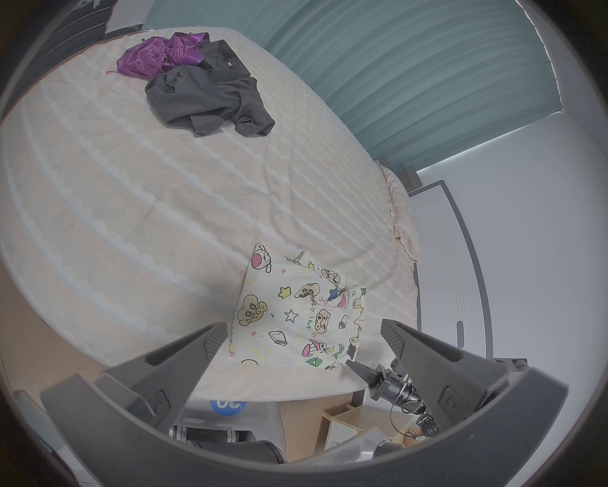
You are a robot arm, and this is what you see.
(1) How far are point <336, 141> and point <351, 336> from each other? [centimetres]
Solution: Close to 84.2 centimetres.
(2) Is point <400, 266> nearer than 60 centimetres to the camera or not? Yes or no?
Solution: No.
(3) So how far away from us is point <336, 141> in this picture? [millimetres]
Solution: Approximately 748 millimetres.
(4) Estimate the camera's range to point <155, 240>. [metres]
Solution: Approximately 0.181 metres.
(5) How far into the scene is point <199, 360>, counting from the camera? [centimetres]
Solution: 6.3 centimetres.
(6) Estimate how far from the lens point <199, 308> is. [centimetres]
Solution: Close to 19.7 centimetres.
